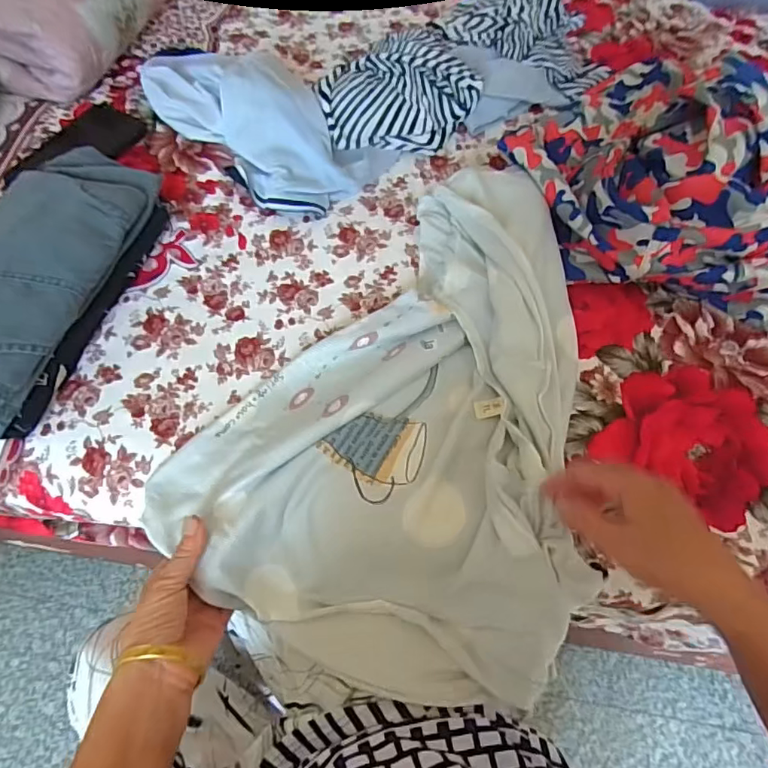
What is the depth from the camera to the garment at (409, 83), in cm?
65.7
